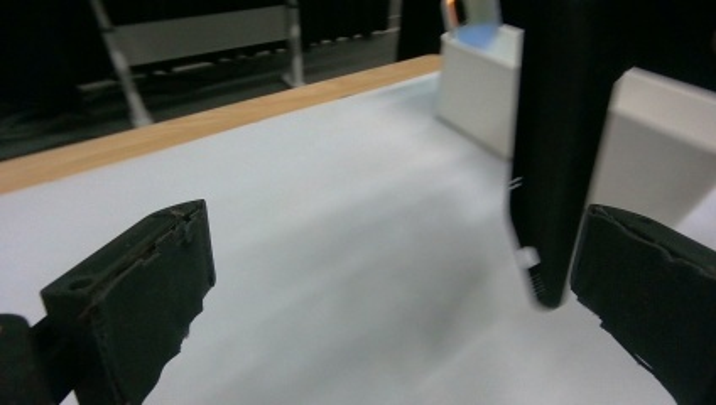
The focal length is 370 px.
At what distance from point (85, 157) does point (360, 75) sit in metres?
0.391

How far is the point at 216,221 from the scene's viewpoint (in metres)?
0.303

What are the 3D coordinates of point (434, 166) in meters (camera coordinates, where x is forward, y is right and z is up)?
(0.376, 0.078, 0.038)

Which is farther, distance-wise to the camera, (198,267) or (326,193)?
(326,193)

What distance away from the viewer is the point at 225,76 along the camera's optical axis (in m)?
1.977

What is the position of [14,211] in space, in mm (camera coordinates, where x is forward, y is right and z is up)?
(302, -285, -7)

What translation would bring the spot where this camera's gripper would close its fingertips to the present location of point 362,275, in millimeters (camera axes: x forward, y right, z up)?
(155, -7, -46)

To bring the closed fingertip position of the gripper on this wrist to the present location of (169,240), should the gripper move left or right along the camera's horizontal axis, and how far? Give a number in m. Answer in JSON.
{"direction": "left", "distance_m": 0.047}

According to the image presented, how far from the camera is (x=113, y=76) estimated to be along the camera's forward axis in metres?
1.816

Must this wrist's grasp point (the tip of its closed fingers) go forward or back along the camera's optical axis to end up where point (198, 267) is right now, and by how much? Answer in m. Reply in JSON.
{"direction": "back", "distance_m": 0.031}

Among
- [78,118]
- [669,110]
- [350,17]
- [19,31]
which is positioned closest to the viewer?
[669,110]

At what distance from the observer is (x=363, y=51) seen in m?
2.378

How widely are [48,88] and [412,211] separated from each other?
168.0cm

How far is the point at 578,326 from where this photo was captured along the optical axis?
0.245 meters

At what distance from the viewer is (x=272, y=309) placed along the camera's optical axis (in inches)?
9.61

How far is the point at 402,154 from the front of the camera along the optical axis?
38.9cm

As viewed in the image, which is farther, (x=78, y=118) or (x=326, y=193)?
(x=78, y=118)

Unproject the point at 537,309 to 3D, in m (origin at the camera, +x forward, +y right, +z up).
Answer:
(0.253, 0.125, -0.074)

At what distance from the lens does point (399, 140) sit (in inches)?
16.13

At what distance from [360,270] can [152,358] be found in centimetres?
21.0

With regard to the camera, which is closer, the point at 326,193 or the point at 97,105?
the point at 326,193

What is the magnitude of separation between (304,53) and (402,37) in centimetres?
98.8

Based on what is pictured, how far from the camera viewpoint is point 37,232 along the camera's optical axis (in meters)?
0.286

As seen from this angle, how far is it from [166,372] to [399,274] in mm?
160

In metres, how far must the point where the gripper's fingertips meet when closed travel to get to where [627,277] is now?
0.060

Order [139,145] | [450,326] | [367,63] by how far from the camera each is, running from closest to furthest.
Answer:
1. [450,326]
2. [139,145]
3. [367,63]

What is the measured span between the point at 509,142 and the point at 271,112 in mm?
299
